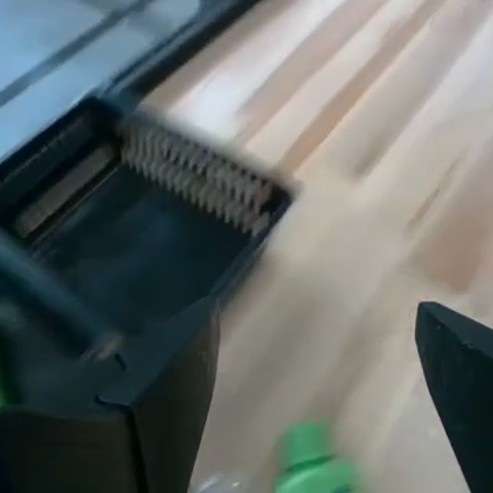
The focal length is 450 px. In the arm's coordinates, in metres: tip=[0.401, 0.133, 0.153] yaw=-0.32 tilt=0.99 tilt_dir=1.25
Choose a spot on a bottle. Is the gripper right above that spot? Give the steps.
Bottle: at (317, 473)
Where the gripper would land: (301, 443)
Offset right in the picture ≈ 0.006 m
Offset up in the picture ≈ -0.012 m
Picture right, in the arm's axes = (cos(yaw), sin(yaw)) = (cos(-0.32), sin(-0.32)) = (0.949, -0.315)
Picture up, in the arm's axes = (-sin(yaw), cos(yaw)) = (0.315, 0.949)
Move = offset right · picture right + offset up · picture up = 0.006 · (0.949, -0.315) + (-0.012) · (0.315, 0.949) = (0.002, -0.013) m
Target = tip + move = (0.401, 0.133) + (0.002, -0.013) = (0.403, 0.120) m
Distance to move = √(0.002² + (-0.013)²) = 0.013 m
Lined up (within 0.02 m)? 0.013 < 0.02, so yes
